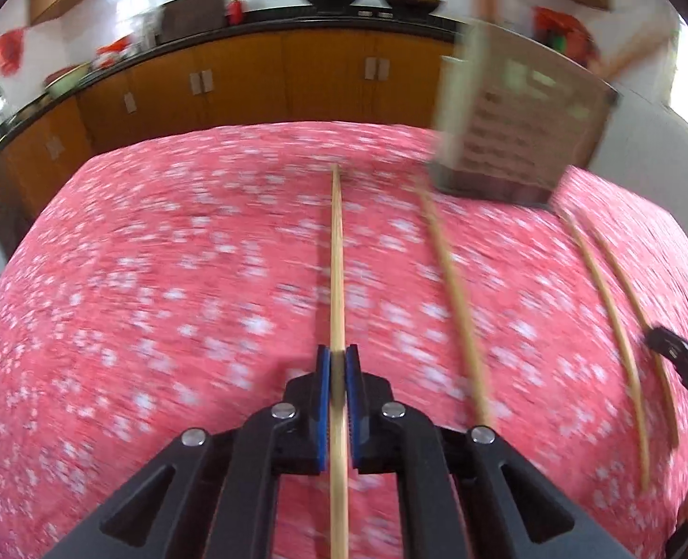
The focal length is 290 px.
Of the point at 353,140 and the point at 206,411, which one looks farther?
the point at 353,140

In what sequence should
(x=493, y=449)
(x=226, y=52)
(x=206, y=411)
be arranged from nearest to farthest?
(x=493, y=449) → (x=206, y=411) → (x=226, y=52)

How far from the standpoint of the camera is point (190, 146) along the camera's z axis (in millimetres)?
265

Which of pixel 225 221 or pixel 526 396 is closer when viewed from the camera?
pixel 526 396

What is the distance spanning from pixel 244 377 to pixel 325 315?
0.05m

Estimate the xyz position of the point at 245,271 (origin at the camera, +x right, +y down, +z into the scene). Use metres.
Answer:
(-0.057, -0.005, 0.161)

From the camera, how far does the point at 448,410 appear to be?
11.6cm

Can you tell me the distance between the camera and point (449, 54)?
3.075 ft

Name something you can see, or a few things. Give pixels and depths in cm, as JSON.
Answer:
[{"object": "perforated grey chopstick holder", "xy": [522, 132], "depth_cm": 16.9}]

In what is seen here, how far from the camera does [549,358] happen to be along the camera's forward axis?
131 millimetres

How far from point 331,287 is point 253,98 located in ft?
4.21

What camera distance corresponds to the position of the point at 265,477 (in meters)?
0.05

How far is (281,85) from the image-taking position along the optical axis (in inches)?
40.76

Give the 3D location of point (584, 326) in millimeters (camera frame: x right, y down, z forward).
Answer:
(164, 31, 145)

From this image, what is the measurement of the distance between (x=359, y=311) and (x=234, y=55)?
4.252 feet

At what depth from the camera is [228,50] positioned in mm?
858

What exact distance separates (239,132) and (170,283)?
0.22m

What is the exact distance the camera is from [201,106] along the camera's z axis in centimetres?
104.5
